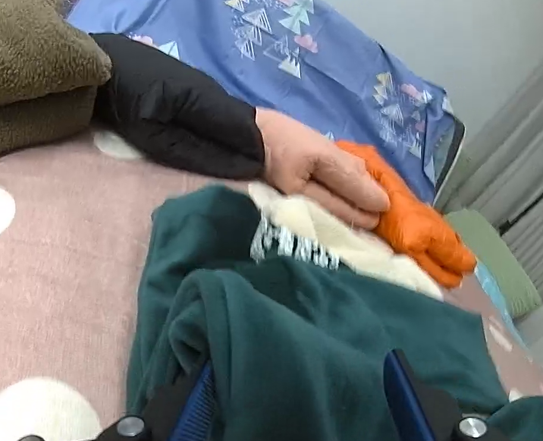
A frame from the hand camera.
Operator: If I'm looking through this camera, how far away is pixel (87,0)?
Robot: Looking through the camera, pixel (87,0) is about 30.4 in away.
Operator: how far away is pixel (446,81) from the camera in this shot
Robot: Seen from the camera, pixel (446,81) lies at a depth of 57.6 in.
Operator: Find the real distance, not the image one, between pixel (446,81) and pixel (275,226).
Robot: In the real scene, pixel (446,81) and pixel (275,226) are separated by 61.5 in, point to point.
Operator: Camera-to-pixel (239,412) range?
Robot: From where the picture was taken, pixel (239,412) is about 4.1 in away.
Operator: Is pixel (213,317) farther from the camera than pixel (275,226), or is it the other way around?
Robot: In terms of distance to the camera, between pixel (213,317) and pixel (275,226) the larger belongs to pixel (275,226).
